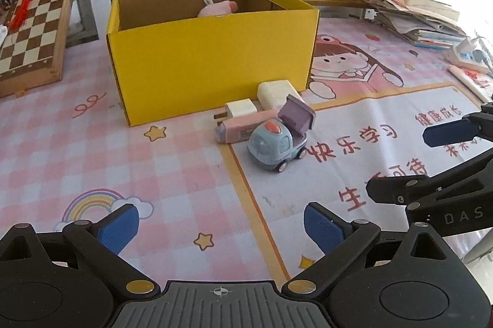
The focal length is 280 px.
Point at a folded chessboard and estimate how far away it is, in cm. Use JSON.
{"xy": [33, 33], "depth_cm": 38.4}
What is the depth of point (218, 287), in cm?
6.0
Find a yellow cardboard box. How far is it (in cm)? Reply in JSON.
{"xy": [210, 62], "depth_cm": 28.9}
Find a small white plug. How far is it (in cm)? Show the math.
Pixel: (240, 109)
Edges: (226, 111), (254, 105)
Apparent span = sqrt((254 - 226)^2 + (111 - 105)^2) = 29 px
Actual span ≈ 3.2 cm
Depth = focal length * actual span / apparent span = 280 * 3.2 / 29 = 30.9 cm
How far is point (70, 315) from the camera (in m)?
0.045
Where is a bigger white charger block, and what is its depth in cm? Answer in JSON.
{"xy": [277, 93], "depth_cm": 31.2}
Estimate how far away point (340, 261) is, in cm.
6.8
